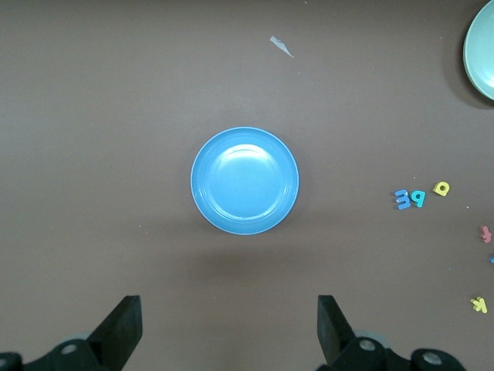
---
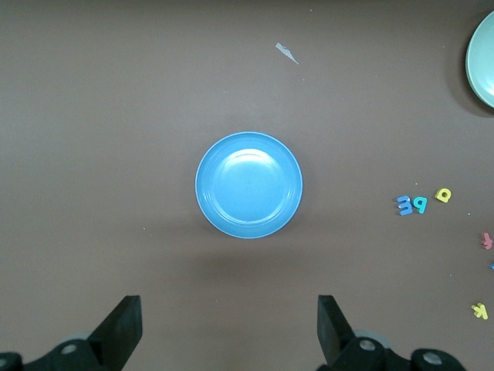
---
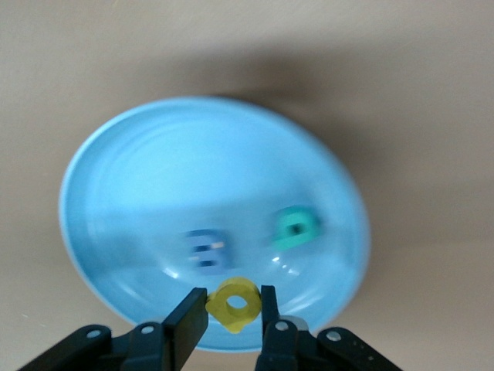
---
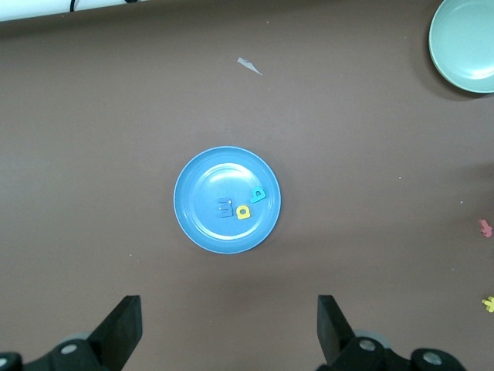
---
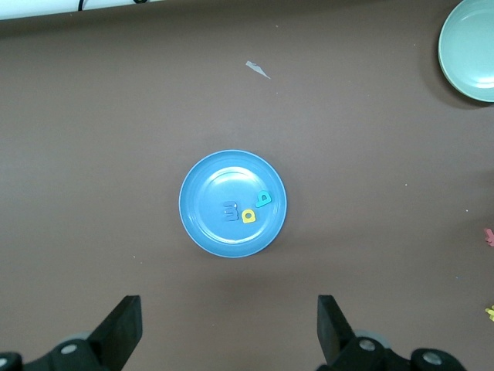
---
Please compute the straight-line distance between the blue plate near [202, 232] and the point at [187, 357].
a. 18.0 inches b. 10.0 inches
b
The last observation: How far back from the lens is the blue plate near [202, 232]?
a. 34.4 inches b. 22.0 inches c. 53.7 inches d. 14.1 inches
b
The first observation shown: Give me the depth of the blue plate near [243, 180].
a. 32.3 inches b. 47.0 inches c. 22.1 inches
c
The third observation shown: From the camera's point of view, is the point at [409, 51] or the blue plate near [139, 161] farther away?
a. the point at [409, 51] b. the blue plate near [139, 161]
b
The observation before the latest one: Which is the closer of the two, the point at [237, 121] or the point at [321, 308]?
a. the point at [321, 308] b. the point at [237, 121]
a
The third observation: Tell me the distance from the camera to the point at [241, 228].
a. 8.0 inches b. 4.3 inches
a
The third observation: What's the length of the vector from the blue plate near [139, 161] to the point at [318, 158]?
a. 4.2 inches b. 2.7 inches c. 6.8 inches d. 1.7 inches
a
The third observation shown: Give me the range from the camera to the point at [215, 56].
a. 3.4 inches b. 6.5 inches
b
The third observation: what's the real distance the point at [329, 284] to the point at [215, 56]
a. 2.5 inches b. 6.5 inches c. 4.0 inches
b
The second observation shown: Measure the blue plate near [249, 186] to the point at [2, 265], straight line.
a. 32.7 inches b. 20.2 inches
b
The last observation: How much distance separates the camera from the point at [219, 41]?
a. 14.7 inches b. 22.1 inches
b
